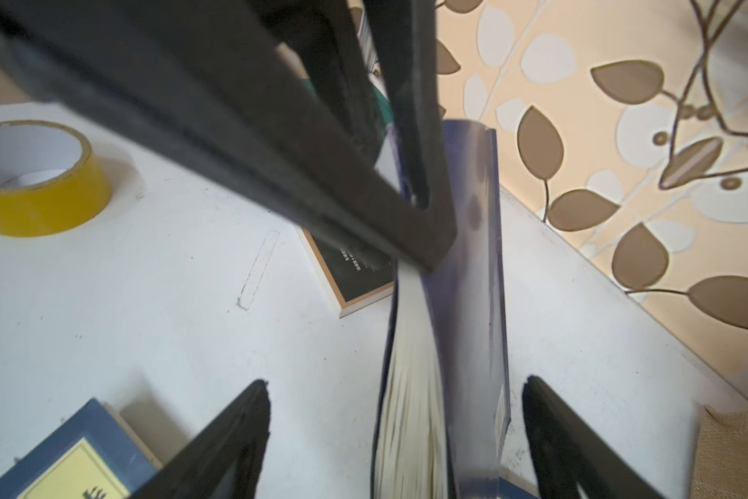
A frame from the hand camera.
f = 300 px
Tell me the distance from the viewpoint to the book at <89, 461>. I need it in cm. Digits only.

17.0

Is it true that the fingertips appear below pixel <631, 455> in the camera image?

no

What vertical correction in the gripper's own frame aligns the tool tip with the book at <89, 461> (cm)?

down: 9.9

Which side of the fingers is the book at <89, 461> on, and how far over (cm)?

left: 17.3

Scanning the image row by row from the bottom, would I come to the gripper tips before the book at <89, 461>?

no

